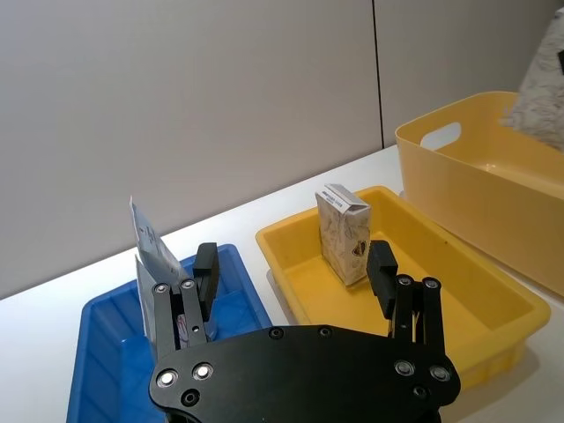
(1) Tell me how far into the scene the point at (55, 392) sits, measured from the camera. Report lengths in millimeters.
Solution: About 375 mm
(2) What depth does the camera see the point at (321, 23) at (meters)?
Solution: About 0.545 m
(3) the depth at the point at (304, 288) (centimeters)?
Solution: About 40.6 cm
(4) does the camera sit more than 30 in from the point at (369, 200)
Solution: Nope
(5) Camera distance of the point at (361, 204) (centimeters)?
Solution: About 33.7 cm
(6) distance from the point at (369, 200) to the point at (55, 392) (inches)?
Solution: About 16.4 in
